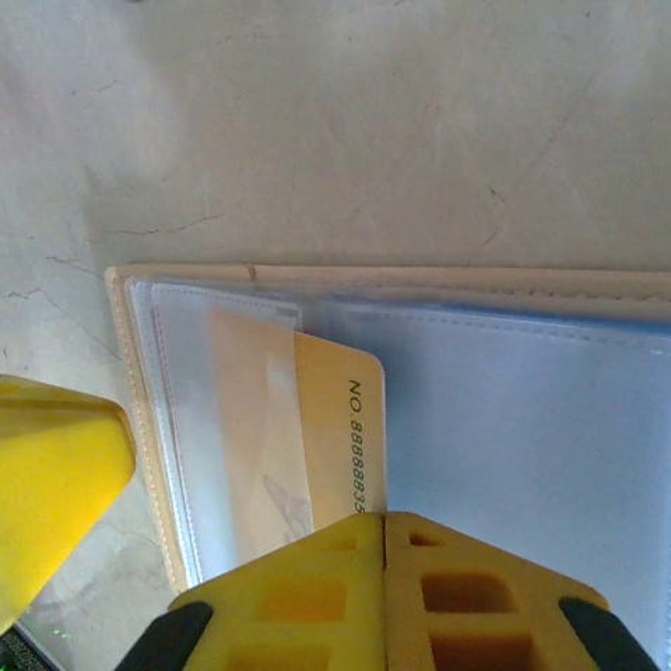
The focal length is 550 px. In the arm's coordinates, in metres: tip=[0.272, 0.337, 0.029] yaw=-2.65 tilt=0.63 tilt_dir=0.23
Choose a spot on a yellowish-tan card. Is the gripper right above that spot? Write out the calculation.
Yellowish-tan card: pixel (299, 397)
Spot straight below the gripper: (417, 512)
Offset right in the image ≈ -0.027 m
Offset up in the image ≈ 0.017 m
Image right, in the arm's axes = (cos(yaw), sin(yaw)) = (cos(-2.65), sin(-2.65)) = (-0.882, -0.472)
Image up, in the arm's axes = (-sin(yaw), cos(yaw)) = (0.472, -0.882)
Move = offset right × image right + offset up × image up = -0.027 × (-0.882, -0.472) + 0.017 × (0.472, -0.882) = (0.032, -0.002) m
New position = tip + move = (0.272, 0.337) + (0.032, -0.002) = (0.304, 0.335) m
Distance to move = √(0.032² + (-0.002)²) = 0.032 m
Lined up (within 0.02 m)? 0.032 ≥ 0.02, so no
